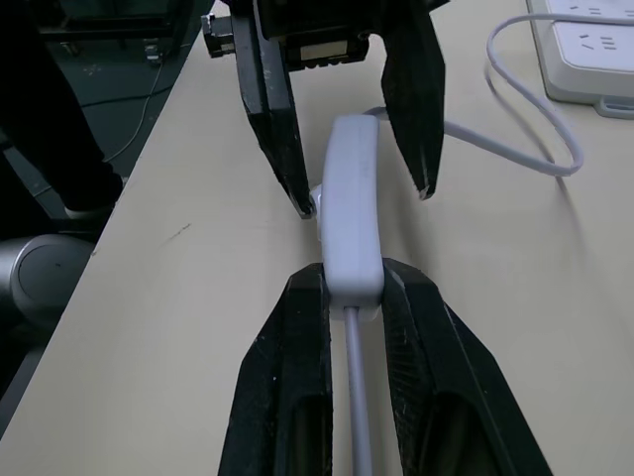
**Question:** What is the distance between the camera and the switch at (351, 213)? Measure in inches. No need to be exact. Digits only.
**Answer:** 4

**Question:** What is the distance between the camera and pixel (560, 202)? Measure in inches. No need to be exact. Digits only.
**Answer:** 9

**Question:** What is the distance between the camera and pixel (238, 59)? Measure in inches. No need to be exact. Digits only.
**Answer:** 5

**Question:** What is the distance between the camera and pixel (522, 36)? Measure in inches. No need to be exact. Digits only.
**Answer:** 12

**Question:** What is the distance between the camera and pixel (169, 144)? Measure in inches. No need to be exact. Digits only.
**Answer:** 10

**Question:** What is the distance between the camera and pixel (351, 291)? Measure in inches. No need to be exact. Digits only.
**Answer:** 3

